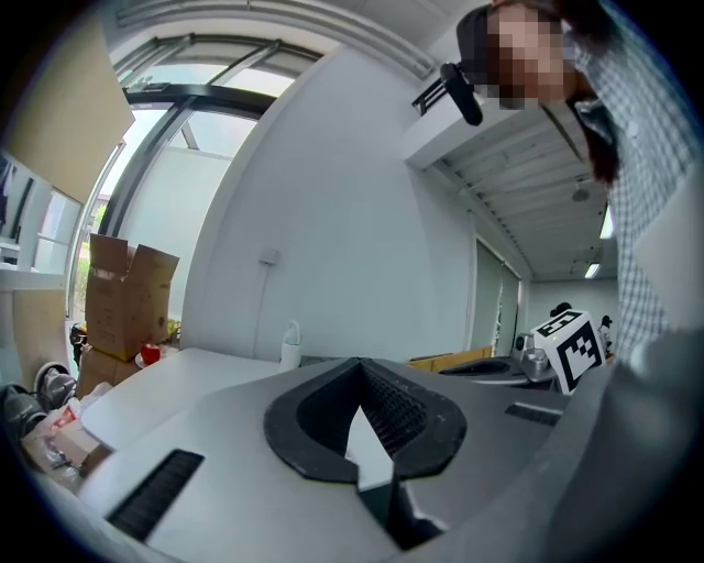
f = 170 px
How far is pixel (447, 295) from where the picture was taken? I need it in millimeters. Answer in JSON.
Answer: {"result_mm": 1408}
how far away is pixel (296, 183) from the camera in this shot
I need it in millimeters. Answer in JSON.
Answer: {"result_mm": 837}
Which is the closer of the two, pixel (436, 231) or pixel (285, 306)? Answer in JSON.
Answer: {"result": "pixel (285, 306)"}
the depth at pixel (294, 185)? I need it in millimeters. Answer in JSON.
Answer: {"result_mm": 830}
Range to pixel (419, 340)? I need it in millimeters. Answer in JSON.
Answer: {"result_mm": 1208}
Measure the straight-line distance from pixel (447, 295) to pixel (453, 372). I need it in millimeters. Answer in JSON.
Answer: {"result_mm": 1428}
